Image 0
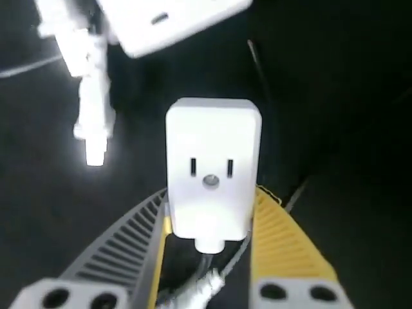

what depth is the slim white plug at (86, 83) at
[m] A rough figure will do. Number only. 0.11
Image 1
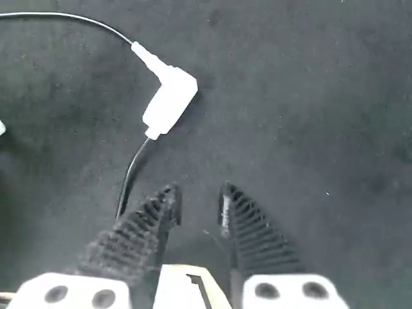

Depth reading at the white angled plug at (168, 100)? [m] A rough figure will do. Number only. 0.21
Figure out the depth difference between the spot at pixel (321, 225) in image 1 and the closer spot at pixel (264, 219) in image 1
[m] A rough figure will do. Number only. 0.15
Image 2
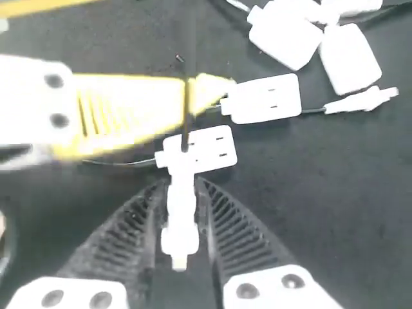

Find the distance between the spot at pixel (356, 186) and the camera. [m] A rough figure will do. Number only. 0.24
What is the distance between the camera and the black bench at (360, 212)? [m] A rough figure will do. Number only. 0.23
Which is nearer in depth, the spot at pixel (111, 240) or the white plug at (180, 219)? spot at pixel (111, 240)
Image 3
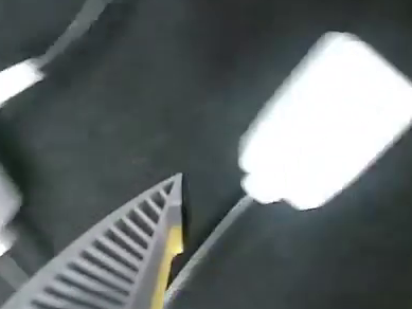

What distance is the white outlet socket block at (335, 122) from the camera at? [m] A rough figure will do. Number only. 0.16
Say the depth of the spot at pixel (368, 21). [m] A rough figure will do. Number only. 0.15
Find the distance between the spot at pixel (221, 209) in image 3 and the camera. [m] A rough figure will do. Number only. 0.17
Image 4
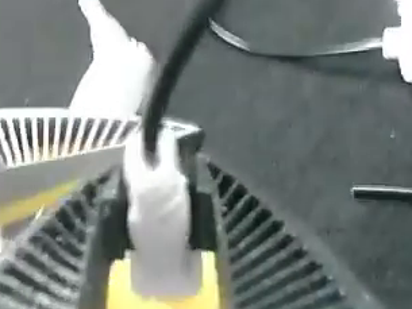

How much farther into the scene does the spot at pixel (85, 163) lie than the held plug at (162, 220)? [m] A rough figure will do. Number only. 0.07
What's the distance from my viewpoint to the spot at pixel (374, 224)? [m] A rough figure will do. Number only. 0.24
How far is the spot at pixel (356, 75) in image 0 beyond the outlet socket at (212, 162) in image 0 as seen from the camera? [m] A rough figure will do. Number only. 0.02
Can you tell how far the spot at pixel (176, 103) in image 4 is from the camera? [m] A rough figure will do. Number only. 0.31
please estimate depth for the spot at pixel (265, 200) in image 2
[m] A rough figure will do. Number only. 0.23
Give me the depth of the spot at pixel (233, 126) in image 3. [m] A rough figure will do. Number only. 0.16
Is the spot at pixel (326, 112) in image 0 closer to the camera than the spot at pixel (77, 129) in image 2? no
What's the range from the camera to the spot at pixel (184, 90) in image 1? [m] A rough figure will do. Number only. 0.21
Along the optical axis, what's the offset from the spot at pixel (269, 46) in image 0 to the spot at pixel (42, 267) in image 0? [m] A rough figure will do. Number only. 0.06
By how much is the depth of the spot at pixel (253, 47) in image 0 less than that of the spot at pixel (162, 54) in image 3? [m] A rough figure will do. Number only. 0.03
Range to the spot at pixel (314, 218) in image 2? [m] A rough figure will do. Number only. 0.23
